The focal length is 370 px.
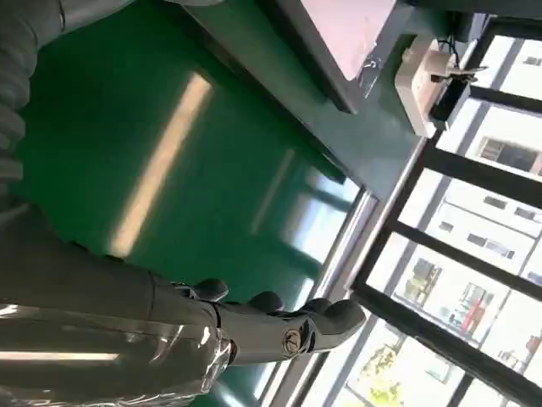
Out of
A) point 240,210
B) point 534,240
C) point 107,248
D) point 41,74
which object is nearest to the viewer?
point 41,74

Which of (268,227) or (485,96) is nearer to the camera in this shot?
(268,227)

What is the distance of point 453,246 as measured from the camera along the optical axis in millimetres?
2489

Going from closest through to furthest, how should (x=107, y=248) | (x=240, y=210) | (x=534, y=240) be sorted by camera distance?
(x=107, y=248)
(x=240, y=210)
(x=534, y=240)

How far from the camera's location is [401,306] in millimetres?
2505

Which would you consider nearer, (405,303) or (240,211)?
(240,211)

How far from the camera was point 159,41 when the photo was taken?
0.313 m

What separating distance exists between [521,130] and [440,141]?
1.638ft

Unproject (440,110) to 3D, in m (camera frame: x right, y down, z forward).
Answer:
(0.302, -0.165, 0.652)

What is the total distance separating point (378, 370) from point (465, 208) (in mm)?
1272

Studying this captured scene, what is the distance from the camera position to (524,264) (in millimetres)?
2299

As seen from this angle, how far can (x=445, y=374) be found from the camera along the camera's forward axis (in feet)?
7.662

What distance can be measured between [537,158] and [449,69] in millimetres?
2333

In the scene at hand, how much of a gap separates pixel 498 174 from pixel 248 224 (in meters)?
2.380

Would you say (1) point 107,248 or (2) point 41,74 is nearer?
(2) point 41,74

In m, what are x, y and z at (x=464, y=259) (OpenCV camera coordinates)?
(1.288, 0.370, 2.431)

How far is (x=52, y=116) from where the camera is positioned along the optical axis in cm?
27.2

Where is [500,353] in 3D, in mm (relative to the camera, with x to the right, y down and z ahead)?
(1426, 932, 2260)

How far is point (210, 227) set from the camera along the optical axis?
0.458m

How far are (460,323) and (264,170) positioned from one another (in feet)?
7.915

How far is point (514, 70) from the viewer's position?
2498 mm

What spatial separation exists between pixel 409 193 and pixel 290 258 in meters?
2.198

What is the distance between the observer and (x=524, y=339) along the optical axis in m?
2.222
